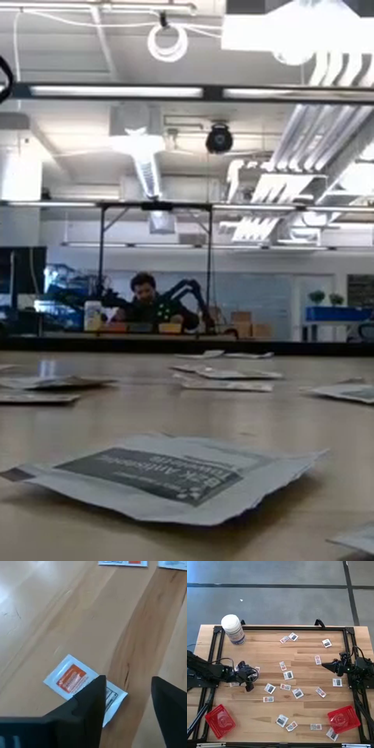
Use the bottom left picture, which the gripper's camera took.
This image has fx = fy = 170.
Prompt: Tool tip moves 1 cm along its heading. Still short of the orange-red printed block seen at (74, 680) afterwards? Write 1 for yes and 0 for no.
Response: 1

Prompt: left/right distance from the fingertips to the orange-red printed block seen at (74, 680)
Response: Left 4.6 cm

